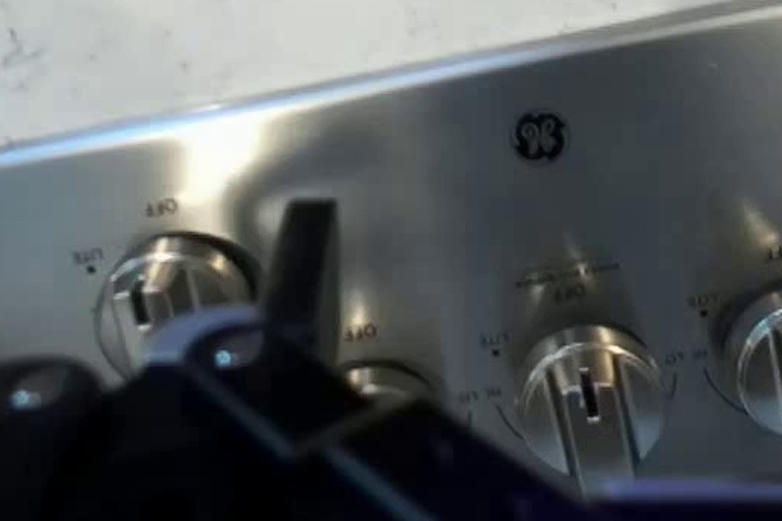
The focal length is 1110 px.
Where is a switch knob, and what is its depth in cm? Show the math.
Position in the image: (594, 389)
Edge pixels: (529, 353), (652, 447)
Apparent span = √((652 − 529)² + (447 − 353)²) = 155 px
Real span ≈ 4.2 cm
Distance = focal length × real span / apparent span = 1110 × 4.2 / 155 = 30.1 cm
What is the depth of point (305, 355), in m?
0.116
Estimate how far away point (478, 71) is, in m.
0.304
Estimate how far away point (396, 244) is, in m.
0.317
